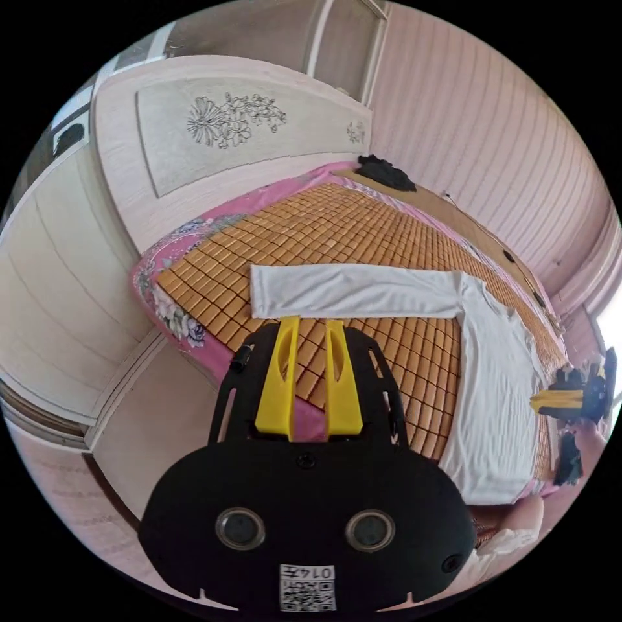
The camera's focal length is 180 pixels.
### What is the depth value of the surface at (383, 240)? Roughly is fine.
Roughly 0.63 m from the viewpoint.

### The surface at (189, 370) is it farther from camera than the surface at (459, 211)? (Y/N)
N

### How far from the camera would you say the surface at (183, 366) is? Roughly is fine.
It's 0.92 m away.

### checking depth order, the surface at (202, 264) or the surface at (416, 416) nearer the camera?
The nearer one is the surface at (416, 416).

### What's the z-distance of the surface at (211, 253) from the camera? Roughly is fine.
About 0.45 m from the camera.

